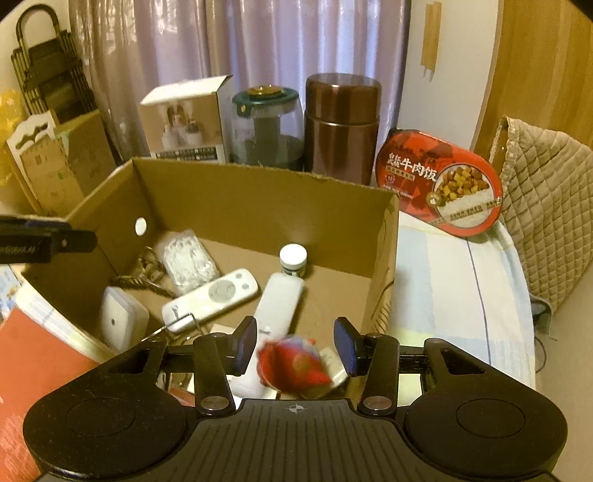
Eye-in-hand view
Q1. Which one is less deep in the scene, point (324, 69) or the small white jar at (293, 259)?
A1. Of the two, point (324, 69) and the small white jar at (293, 259), the one nearest the camera is the small white jar at (293, 259).

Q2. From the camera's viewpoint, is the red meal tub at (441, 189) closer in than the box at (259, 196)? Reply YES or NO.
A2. NO

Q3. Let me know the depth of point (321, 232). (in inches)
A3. In this image, the depth of point (321, 232) is roughly 11.8 in.

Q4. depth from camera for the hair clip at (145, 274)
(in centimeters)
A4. The hair clip at (145, 274) has a depth from the camera of 32.9 cm.

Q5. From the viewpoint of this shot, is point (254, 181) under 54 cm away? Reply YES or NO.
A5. YES

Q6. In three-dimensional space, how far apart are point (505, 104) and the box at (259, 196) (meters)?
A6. The direct distance between point (505, 104) and the box at (259, 196) works out to 0.443 m.

